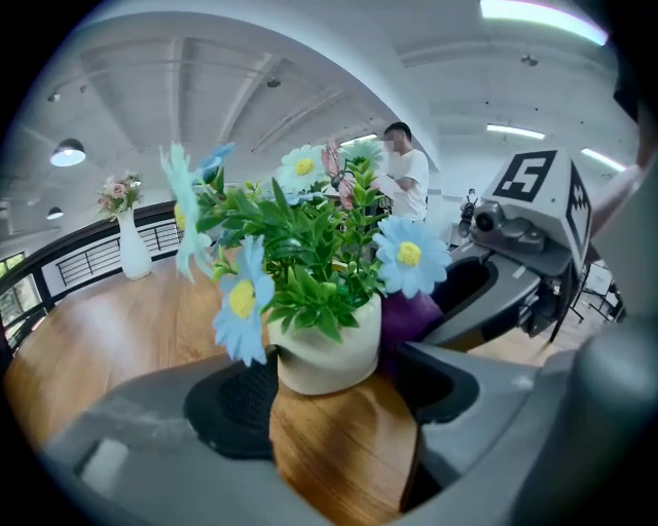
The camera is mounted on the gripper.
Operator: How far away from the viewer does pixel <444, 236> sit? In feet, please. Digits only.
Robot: 12.5
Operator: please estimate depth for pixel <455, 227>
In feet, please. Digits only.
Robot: 11.6
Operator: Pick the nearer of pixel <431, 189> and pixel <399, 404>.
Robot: pixel <399, 404>
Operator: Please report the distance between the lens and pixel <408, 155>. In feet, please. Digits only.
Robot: 3.2
